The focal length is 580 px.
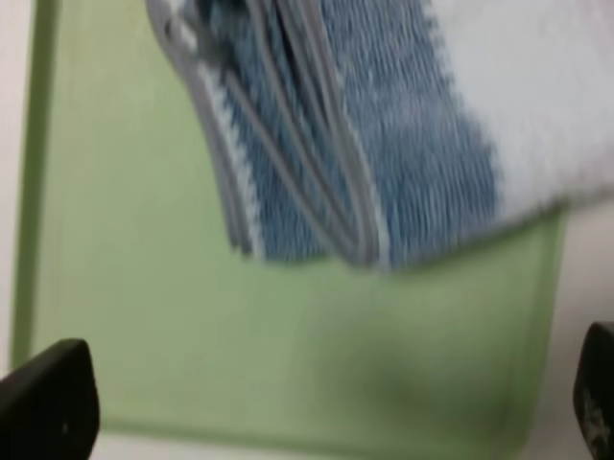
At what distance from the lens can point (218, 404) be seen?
0.995 feet

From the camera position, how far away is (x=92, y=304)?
0.991 ft

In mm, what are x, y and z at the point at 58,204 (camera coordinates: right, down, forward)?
(-126, -12, 299)

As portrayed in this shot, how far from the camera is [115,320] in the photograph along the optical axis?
0.992ft

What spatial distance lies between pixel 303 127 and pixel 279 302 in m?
0.092

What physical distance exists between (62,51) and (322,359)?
20.4cm

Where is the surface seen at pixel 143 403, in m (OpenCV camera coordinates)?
(-0.084, 0.091, 0.304)

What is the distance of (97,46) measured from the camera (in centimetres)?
29.5

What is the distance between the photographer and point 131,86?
29.5cm

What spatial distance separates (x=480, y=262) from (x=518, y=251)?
20 millimetres

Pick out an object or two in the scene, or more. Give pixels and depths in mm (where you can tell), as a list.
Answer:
- tray [289, 354]: 301 mm
- towel [384, 125]

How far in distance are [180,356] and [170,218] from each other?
72 mm

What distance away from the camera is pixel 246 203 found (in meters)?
0.276

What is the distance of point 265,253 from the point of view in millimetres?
283

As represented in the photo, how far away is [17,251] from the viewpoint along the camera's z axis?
11.66 inches
